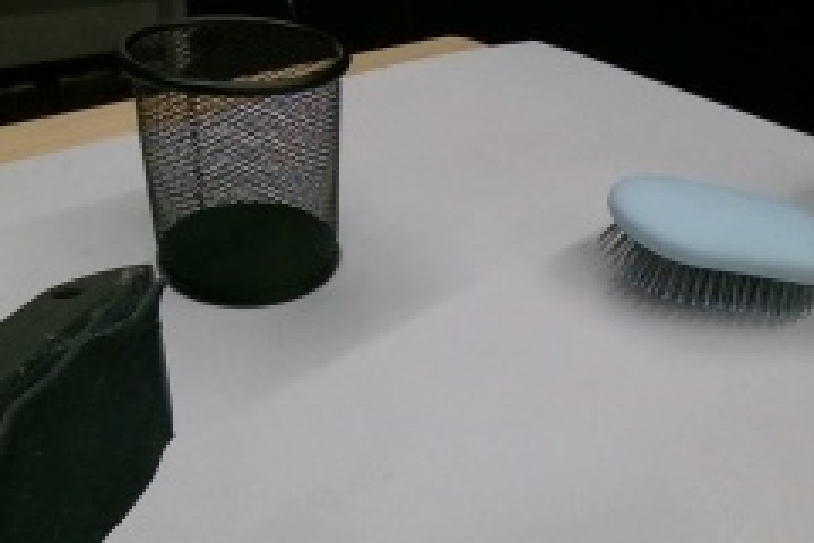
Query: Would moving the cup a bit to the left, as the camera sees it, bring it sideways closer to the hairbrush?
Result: No
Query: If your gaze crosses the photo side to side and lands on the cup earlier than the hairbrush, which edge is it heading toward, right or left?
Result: Right
